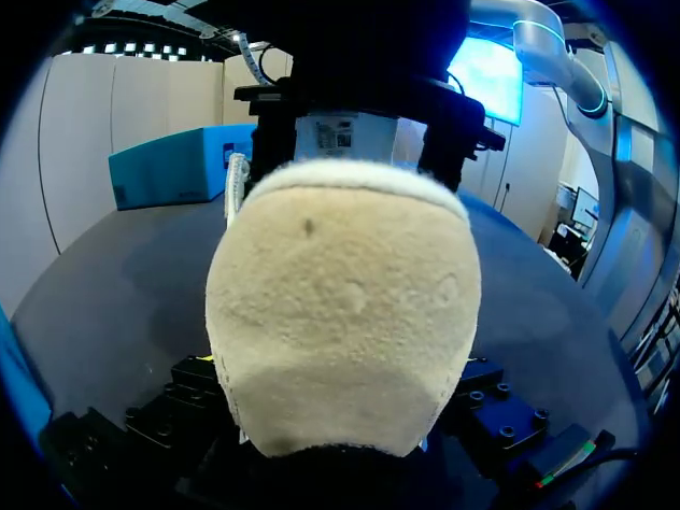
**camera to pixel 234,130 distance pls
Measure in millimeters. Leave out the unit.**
411

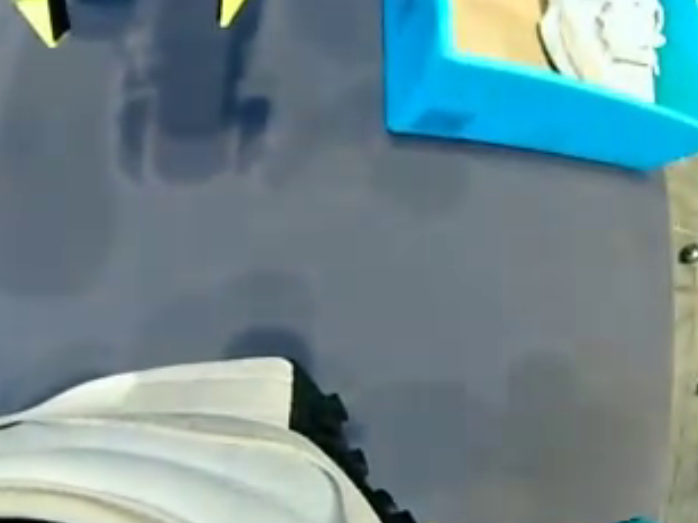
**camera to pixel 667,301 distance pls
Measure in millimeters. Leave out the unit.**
457

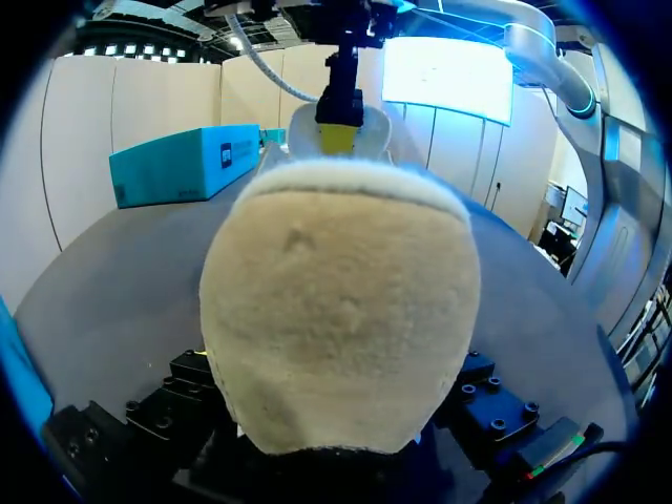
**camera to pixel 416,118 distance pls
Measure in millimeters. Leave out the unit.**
1709

